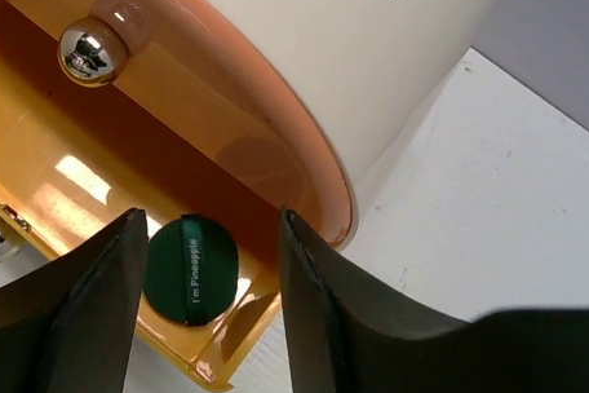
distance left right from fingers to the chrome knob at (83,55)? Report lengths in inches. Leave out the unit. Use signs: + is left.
1.7

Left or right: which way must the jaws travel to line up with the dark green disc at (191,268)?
left

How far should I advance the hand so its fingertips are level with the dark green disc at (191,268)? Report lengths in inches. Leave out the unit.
1.5

